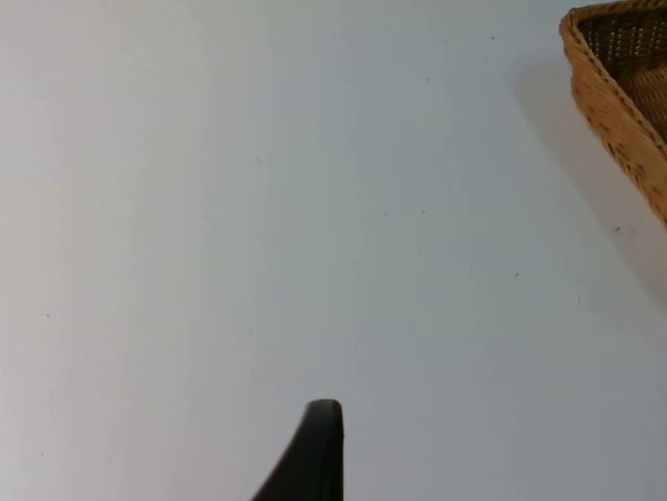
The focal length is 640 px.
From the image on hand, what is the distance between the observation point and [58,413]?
1.343 ft

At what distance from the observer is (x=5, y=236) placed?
0.494 m

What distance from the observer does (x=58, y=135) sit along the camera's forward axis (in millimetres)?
562

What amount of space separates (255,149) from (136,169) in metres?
0.102

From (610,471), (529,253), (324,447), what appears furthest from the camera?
(529,253)

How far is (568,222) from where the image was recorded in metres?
0.515

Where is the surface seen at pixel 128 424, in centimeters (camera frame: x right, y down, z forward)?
(-13.2, 10.2, 40.7)

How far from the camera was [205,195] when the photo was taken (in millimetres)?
524

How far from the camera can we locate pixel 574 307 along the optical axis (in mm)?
468

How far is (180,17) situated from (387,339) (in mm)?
431

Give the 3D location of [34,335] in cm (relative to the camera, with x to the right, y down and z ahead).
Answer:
(-20.8, 5.0, 44.3)

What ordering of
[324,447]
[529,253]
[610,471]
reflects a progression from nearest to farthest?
[324,447] → [610,471] → [529,253]

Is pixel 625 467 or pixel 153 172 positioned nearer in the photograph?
pixel 625 467

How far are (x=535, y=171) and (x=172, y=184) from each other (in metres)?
0.306

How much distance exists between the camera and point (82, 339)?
0.442 meters

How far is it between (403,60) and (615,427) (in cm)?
39.6

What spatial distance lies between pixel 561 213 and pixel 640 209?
6.5cm

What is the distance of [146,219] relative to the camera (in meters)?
0.507

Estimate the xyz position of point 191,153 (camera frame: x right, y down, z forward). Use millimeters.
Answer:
(-126, -93, 553)

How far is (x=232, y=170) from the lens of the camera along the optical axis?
542mm

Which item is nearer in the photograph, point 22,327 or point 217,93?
point 22,327

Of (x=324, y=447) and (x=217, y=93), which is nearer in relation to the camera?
(x=324, y=447)

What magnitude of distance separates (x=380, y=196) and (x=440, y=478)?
232 mm
